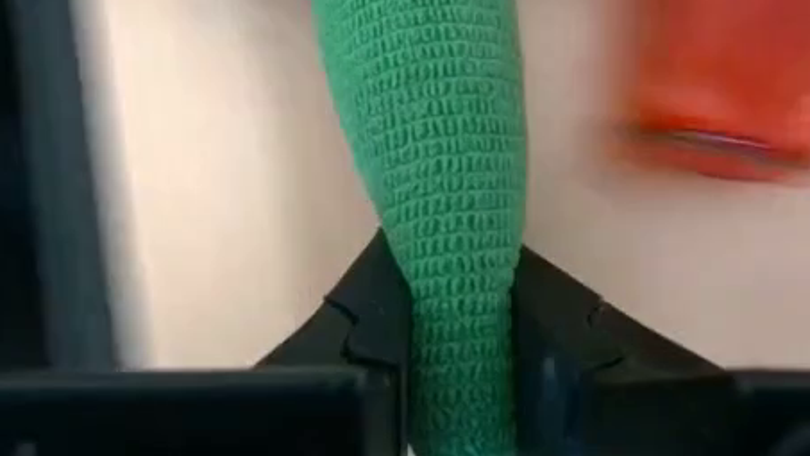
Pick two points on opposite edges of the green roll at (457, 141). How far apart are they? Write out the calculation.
Physical size ≈ 2.7 cm
Edge pixels: (354, 154), (524, 134)
Size in the image = √((524 - 354)² + (154 - 134)²) = 171 px
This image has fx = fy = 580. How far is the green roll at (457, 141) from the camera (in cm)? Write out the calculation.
Depth = focal length · physical size / size in the image = 580 · 2.7 / 171 = 9.2 cm
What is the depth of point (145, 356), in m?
0.15
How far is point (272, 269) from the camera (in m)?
0.14
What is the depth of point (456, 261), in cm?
8.2
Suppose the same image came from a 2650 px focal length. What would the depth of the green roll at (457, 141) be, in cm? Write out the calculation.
Depth = focal length · physical size / size in the image = 2650 · 2.7 / 171 = 41.8 cm
